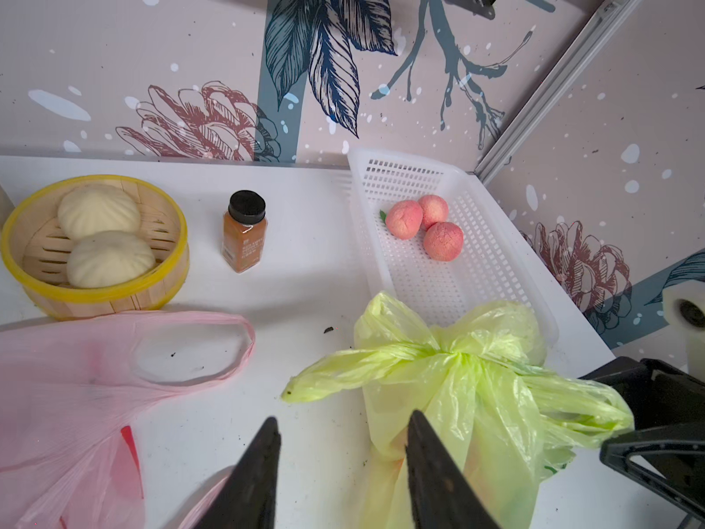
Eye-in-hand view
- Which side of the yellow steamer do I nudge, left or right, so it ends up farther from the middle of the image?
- Right
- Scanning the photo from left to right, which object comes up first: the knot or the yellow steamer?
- The yellow steamer
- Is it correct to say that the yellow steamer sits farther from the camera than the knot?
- Yes
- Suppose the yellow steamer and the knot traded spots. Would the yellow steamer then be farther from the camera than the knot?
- No
